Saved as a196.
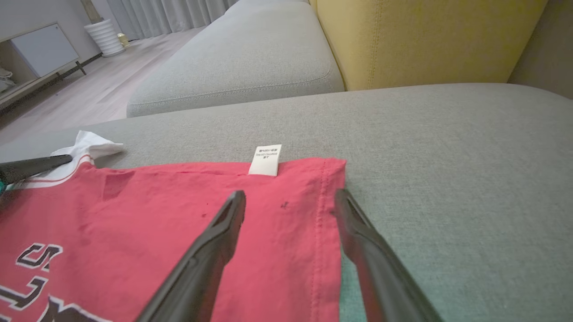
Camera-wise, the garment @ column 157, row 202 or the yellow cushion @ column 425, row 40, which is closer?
The garment.
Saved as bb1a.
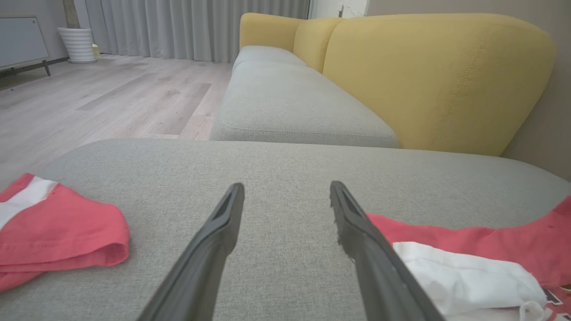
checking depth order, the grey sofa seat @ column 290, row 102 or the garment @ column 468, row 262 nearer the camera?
The garment.
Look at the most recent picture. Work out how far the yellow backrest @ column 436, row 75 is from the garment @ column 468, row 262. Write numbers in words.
Fifty-eight centimetres.
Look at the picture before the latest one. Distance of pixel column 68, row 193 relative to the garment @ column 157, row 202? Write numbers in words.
Twelve centimetres.
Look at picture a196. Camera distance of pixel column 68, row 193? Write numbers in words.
Twenty-two centimetres.
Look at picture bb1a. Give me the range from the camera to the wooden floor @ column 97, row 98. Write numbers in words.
One hundred fifty-four centimetres.
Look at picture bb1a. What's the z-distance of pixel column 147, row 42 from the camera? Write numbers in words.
Three hundred ten centimetres.
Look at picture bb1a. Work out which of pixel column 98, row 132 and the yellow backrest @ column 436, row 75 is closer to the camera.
The yellow backrest @ column 436, row 75.
